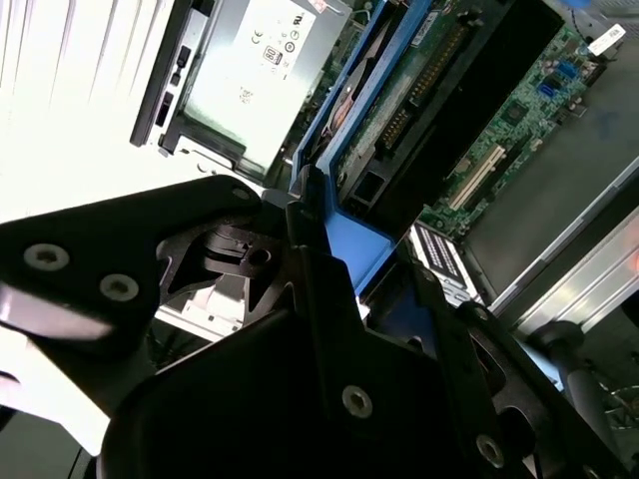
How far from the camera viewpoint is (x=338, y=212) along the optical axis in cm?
13.2

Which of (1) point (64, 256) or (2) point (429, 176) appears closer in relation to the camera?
(1) point (64, 256)

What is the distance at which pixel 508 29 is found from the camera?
0.108 m

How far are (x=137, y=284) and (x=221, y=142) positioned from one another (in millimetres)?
245

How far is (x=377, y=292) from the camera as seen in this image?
13.4 cm

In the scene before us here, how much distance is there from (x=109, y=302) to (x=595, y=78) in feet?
1.605

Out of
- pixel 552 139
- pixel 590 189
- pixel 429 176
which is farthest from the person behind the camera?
pixel 552 139

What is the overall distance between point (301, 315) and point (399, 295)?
0.052 metres

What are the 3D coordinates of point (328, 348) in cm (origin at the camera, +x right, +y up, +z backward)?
(0.2, -2.1, -7.3)

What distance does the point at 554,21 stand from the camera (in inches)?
4.18

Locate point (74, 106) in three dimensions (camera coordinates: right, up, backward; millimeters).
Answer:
(-280, 151, -449)

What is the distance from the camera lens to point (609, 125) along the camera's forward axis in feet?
1.153

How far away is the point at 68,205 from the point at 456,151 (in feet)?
1.760

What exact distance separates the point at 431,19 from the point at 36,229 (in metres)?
0.129

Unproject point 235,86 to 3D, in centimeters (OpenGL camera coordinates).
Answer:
(-5.9, 10.8, -28.2)

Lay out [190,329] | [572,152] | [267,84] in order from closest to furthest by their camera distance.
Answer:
[267,84]
[572,152]
[190,329]

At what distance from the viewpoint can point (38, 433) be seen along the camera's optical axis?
1.125m

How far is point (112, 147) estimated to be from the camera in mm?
471

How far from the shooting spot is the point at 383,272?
0.137 meters

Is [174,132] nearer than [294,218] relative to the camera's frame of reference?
No

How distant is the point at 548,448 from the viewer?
0.090 metres

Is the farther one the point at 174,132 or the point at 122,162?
the point at 122,162

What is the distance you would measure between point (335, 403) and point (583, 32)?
1.517ft
